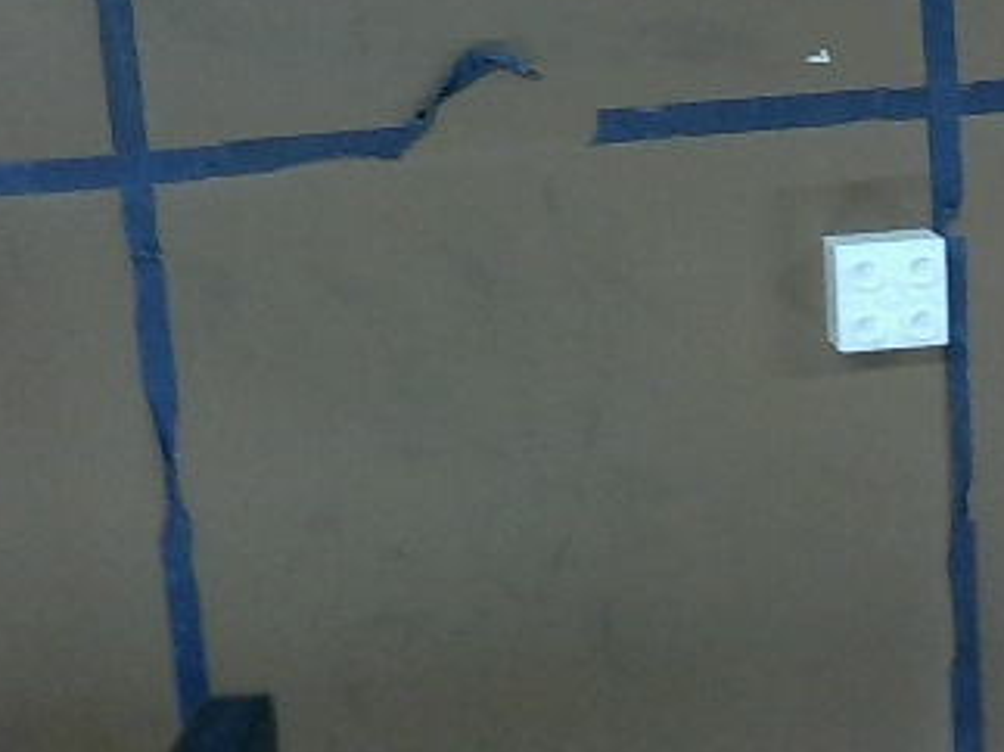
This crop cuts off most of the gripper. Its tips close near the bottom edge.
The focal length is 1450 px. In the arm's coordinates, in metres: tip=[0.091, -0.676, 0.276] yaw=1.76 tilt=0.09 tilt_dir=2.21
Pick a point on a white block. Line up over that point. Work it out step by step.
White block: pixel (884, 275)
Where the gripper would land: (573, 334)
Offset right in the image: about 0.089 m
Offset up in the image: about 0.018 m
Image right, in the arm's axes = (cos(yaw), sin(yaw)) = (cos(1.76), sin(1.76)) = (-0.188, 0.982)
Image up, in the arm's axes = (-sin(yaw), cos(yaw)) = (-0.982, -0.188)
Move = offset right * image right + offset up * image up = 0.089 * (-0.188, 0.982) + 0.018 * (-0.982, -0.188) = (-0.034, 0.084) m
Target = tip + move = (0.091, -0.676) + (-0.034, 0.084) = (0.057, -0.592) m
Distance to move = sqrt((-0.034)^2 + 0.084^2) = 0.091 m
Lined up already (within 0.02 m)? 0.091 >= 0.02, so no
